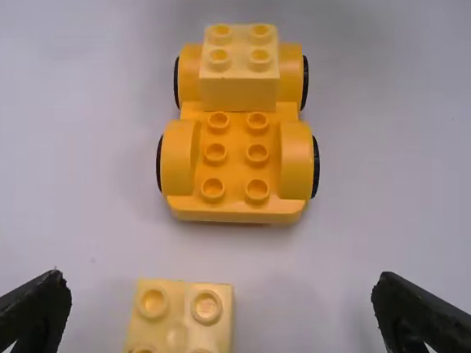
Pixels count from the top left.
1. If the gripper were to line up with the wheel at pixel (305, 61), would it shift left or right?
My answer: right.
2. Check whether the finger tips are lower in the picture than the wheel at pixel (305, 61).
Yes.
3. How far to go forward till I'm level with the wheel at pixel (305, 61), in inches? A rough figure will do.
Something like 3 inches.
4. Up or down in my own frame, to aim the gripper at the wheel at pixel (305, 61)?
It's up in the gripper's frame.
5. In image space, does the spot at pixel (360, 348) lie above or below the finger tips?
In the image, the spot at pixel (360, 348) is below the finger tips.
